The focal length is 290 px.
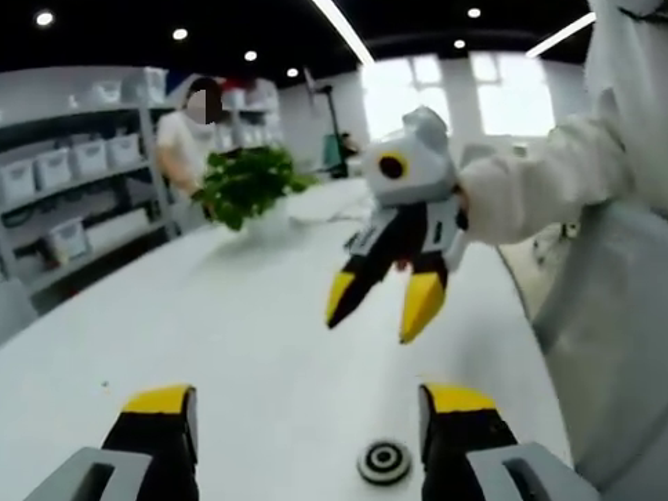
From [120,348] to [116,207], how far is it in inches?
100.77

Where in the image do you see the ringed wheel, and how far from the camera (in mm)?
(385, 460), 188 mm

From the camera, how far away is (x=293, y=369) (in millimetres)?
341

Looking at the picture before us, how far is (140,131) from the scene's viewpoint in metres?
2.053

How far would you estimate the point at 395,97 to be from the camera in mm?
4648

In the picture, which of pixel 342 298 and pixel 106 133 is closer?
pixel 342 298

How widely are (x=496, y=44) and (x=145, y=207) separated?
5918 millimetres

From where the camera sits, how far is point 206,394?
0.305 meters

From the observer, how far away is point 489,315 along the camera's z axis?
37.3 cm

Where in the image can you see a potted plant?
(246, 182)

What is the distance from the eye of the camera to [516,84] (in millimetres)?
3875

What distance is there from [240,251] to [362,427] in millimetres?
686

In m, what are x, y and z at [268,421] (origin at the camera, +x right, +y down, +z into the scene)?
(-0.064, 0.178, 0.262)

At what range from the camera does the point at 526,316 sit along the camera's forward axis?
1.142 ft

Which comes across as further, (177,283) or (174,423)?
(177,283)

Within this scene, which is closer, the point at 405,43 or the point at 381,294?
the point at 381,294

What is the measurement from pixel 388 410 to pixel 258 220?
69.0cm

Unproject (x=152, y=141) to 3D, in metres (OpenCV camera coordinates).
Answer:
(-1.522, -0.948, 2.027)

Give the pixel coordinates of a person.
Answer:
(191, 141)

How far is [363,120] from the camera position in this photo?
16.188 ft
